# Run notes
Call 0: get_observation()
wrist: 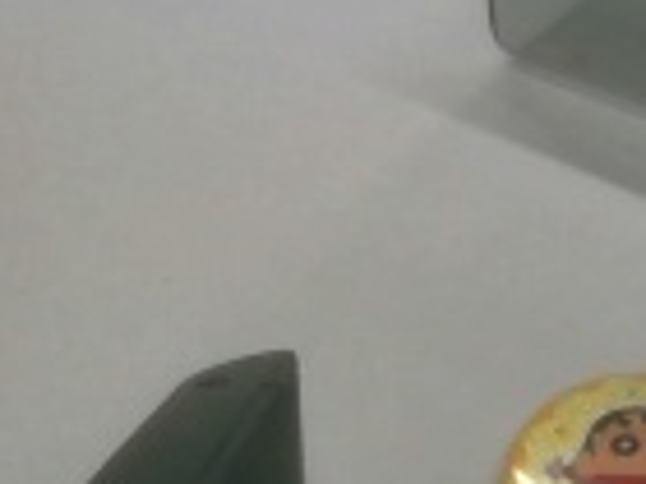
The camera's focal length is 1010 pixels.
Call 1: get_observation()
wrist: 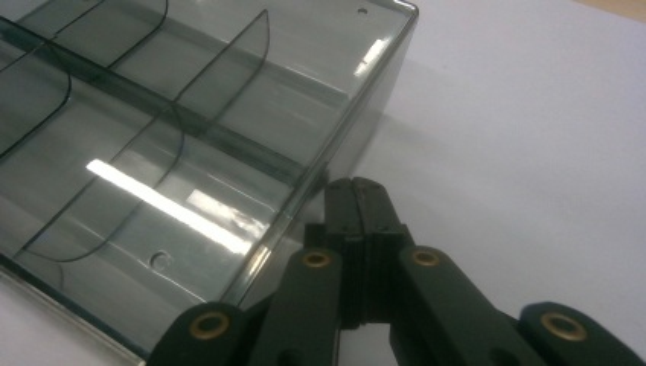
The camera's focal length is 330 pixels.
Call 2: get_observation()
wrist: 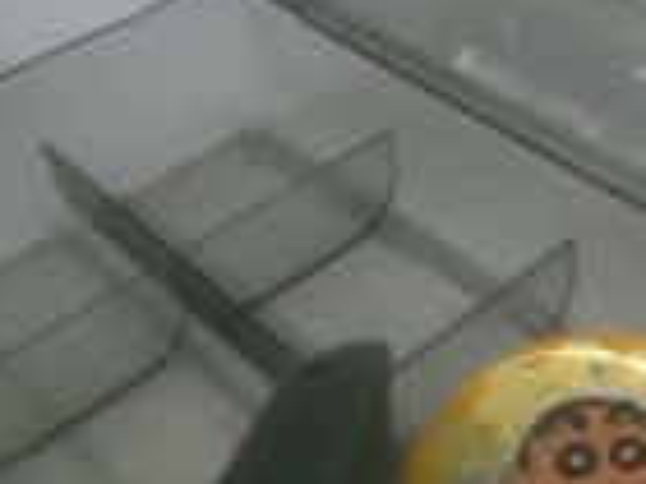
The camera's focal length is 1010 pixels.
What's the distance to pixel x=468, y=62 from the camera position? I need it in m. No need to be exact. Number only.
0.31
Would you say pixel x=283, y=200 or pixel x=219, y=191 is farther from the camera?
pixel x=219, y=191
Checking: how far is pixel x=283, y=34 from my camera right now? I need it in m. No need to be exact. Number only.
0.26
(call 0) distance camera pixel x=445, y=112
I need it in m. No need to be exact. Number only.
0.22
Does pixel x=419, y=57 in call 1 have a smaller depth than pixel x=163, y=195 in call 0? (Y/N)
Y
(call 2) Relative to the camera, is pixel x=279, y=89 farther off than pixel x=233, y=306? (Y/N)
Y
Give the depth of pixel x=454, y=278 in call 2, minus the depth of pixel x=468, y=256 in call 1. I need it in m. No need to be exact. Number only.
0.11
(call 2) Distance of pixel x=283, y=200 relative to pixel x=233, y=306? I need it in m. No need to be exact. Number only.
0.03
